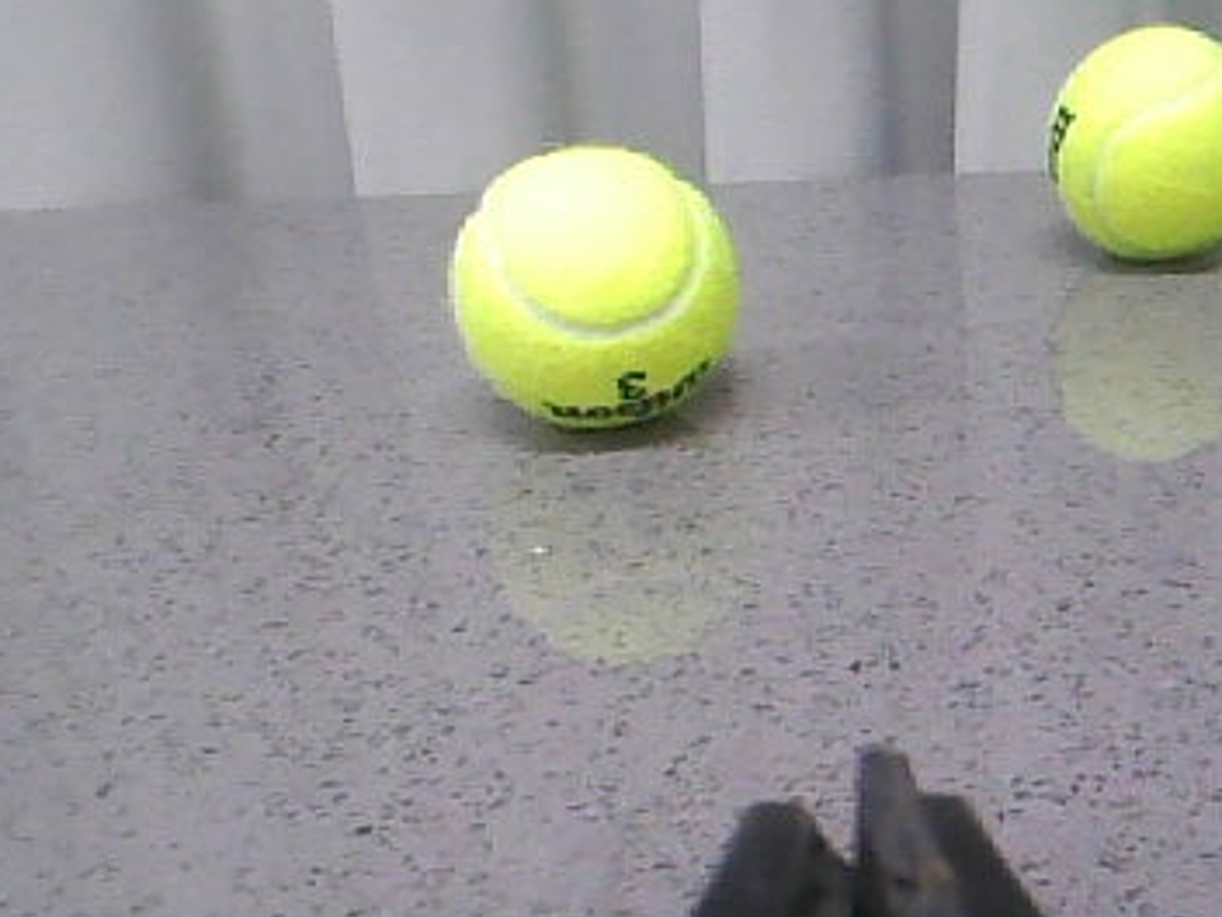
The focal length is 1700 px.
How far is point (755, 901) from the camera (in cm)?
10.4
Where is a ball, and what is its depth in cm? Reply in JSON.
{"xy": [591, 262], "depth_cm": 40.4}
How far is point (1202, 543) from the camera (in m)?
0.355
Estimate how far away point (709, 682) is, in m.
0.316
